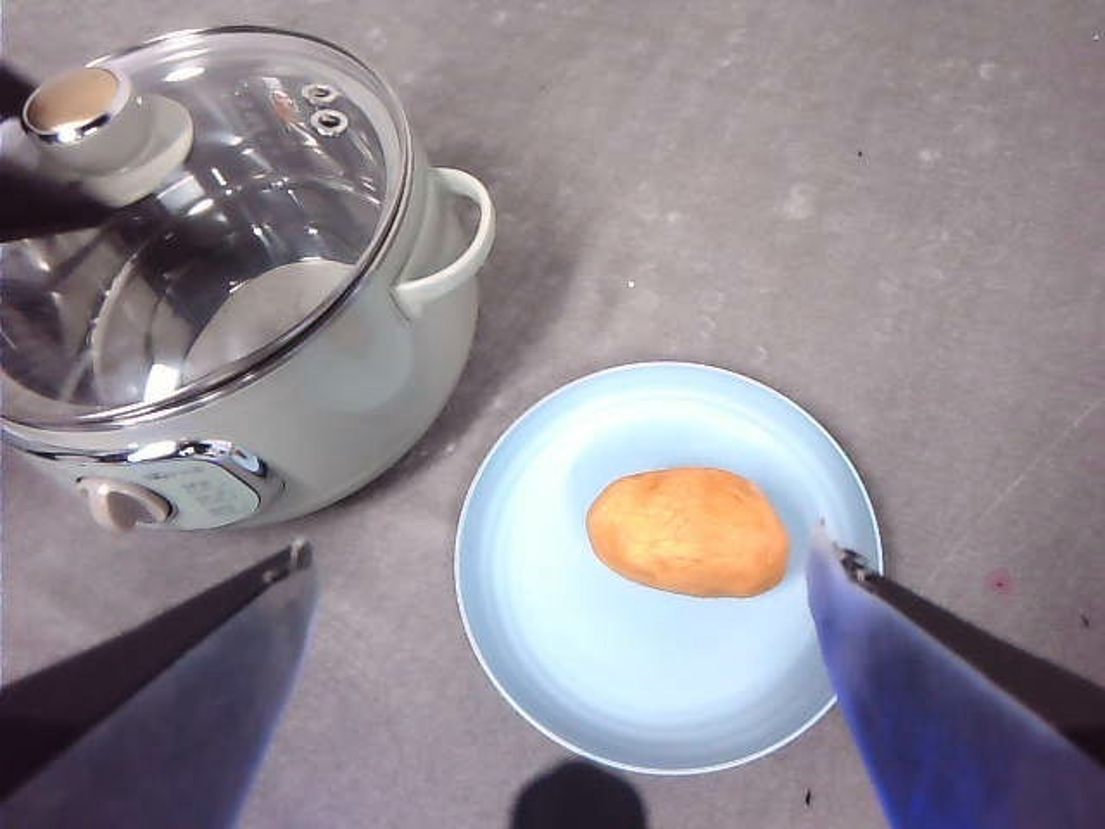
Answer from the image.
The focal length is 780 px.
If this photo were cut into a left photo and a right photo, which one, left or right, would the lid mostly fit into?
left
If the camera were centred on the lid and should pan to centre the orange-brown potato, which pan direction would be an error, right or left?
left
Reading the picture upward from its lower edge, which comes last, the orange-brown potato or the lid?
the lid
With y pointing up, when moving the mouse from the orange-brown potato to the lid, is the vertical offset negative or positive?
positive
